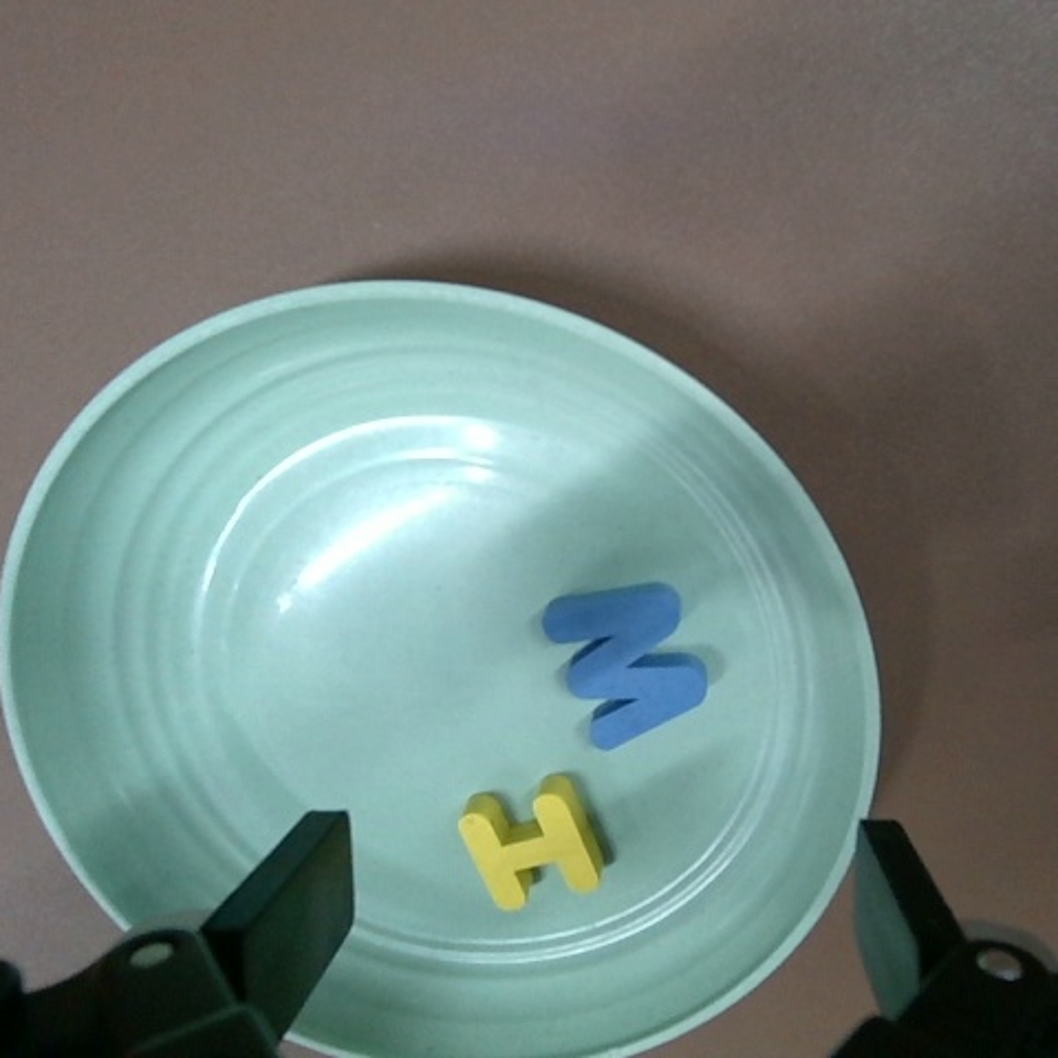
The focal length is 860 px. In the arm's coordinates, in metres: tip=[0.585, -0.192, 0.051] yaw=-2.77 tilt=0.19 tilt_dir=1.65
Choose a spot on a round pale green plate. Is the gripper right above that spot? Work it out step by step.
Round pale green plate: pixel (296, 541)
Going straight down, the gripper lands at: (627, 741)
Offset right in the image ≈ -0.079 m
Offset up in the image ≈ 0.050 m
Image right, in the arm's axes = (cos(yaw), sin(yaw)) = (cos(-2.77), sin(-2.77)) = (-0.932, -0.363)
Image up, in the arm's axes = (-sin(yaw), cos(yaw)) = (0.363, -0.932)
Move = offset right * image right + offset up * image up = -0.079 * (-0.932, -0.363) + 0.050 * (0.363, -0.932) = (0.092, -0.018) m
Goal = tip + move = (0.585, -0.192) + (0.092, -0.018) = (0.677, -0.210) m
Distance to move = sqrt(0.092^2 + (-0.018)^2) = 0.094 m
Lined up (within 0.02 m)? 0.094 >= 0.02, so no
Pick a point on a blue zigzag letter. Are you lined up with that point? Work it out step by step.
Blue zigzag letter: pixel (649, 688)
Going straight down, the gripper lands at: (627, 741)
Offset right in the image ≈ 0.006 m
Offset up in the image ≈ 0.015 m
Image right, in the arm's axes = (cos(yaw), sin(yaw)) = (cos(-2.77), sin(-2.77)) = (-0.932, -0.363)
Image up, in the arm's axes = (-sin(yaw), cos(yaw)) = (0.363, -0.932)
Move = offset right * image right + offset up * image up = 0.006 * (-0.932, -0.363) + 0.015 * (0.363, -0.932) = (0.000, -0.016) m
Goal = tip + move = (0.585, -0.192) + (0.000, -0.016) = (0.585, -0.208) m
Distance to move = sqrt(0.000^2 + (-0.016)^2) = 0.016 m
Lined up (within 0.02 m)? 0.016 < 0.02, so yes
